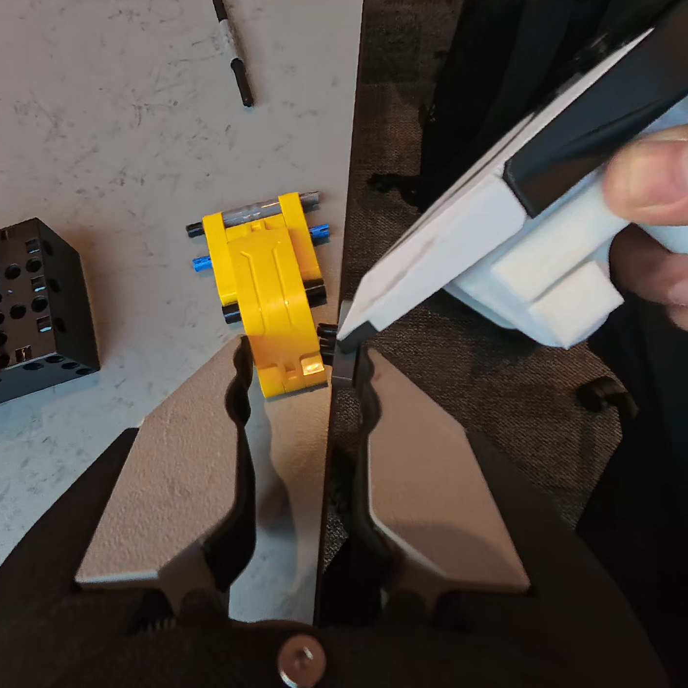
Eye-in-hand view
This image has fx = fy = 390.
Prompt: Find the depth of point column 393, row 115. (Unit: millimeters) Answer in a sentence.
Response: Point column 393, row 115 has a depth from the camera of 1057 millimeters.

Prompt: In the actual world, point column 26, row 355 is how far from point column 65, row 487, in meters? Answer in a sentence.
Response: A straight line from point column 26, row 355 to point column 65, row 487 would be 0.05 meters long.

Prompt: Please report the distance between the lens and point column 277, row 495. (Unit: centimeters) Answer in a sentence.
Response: Point column 277, row 495 has a depth from the camera of 13 centimeters.

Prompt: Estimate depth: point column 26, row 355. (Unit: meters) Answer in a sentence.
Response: From the viewpoint of this photo, point column 26, row 355 is 0.12 meters away.

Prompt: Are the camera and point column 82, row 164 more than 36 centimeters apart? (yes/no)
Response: No.

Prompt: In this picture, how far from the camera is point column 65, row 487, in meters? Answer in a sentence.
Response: Point column 65, row 487 has a depth from the camera of 0.13 meters.

